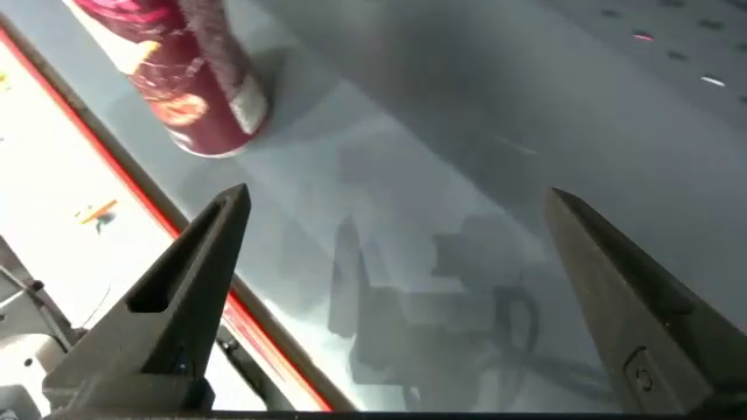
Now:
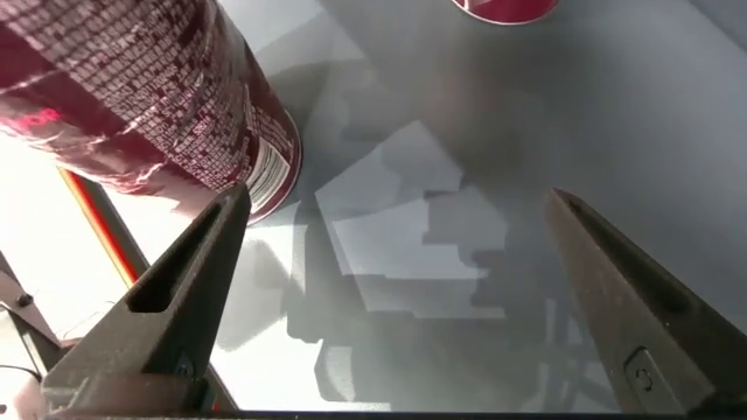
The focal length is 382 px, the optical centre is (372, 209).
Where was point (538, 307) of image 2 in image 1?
[428, 177]
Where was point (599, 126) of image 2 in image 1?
[458, 58]
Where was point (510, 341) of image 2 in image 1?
[411, 201]
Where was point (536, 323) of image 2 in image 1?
[427, 187]
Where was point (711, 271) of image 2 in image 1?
[541, 138]
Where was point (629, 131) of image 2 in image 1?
[478, 59]
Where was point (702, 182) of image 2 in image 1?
[530, 84]
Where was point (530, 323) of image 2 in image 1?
[423, 188]
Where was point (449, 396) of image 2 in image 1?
[372, 241]
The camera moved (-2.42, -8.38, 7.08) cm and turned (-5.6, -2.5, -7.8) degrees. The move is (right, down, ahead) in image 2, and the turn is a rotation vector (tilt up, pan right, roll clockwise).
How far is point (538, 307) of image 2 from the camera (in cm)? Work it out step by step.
In image 1: (428, 177)
Lens distortion: small
Without the rotation = (428, 177) rotated by (5.6, 2.5, 7.8) degrees = (452, 148)
Disparity in y = 148 − 307 = -159 px
Pixels from centre = 148 − 209 = -61 px
Depth = (focal length × move down − pixels from centre × move ahead) / disparity = (382 × (-8.38) − (-61) × 7.08) / (-159) = (-3201.16 − (-431.88)) / (-159) = -2769.28 / (-159) = 17.4 cm
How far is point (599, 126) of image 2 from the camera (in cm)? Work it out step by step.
In image 1: (458, 58)
Lens distortion: small
Without the rotation = (458, 58) rotated by (5.6, 2.5, 7.8) degrees = (503, 26)
Disparity in y = 26 − 126 = -100 px
Pixels from centre = 26 − 209 = -183 px
Depth = (focal length × move down − pixels from centre × move ahead) / disparity = (382 × (-8.38) − (-183) × 7.08) / (-100) = (-3201.16 − (-1295.64)) / (-100) = -1905.52 / (-100) = 19.1 cm
